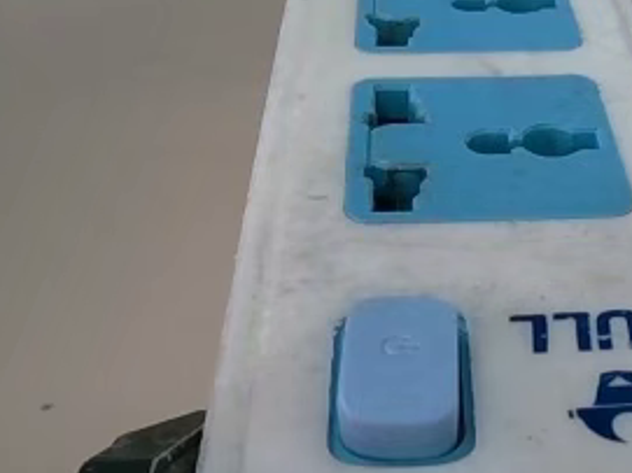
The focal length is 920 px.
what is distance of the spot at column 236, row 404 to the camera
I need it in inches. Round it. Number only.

3

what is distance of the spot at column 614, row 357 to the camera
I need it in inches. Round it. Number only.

3

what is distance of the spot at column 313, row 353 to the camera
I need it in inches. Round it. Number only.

3

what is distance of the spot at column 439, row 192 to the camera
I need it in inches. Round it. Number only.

4

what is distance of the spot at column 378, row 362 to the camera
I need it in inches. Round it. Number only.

3

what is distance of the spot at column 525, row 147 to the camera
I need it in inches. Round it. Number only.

5

